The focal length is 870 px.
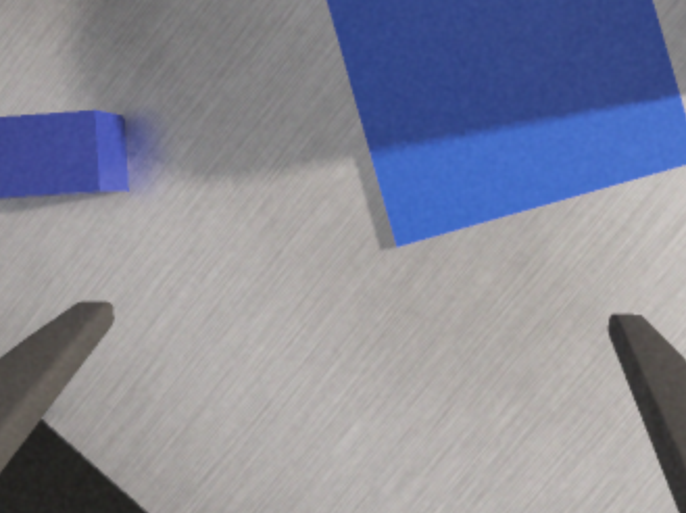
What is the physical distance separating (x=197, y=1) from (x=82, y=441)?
153mm

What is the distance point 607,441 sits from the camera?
0.27m

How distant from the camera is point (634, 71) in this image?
25.8 cm

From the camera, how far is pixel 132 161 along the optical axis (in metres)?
0.30

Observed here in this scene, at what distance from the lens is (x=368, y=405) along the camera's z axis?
0.29 m

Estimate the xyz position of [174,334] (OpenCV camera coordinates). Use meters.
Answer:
(-0.056, 0.026, 0.300)

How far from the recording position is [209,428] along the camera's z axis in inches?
11.79

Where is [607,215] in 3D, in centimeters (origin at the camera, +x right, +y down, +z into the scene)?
(8.3, -1.3, 26.5)

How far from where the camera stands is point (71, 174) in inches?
11.14

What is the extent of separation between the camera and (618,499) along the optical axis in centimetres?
27.1

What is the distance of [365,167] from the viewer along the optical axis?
28.2 cm

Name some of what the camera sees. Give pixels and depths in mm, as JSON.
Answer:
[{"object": "tile", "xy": [505, 55], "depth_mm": 266}, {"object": "block", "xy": [36, 155], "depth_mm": 285}]
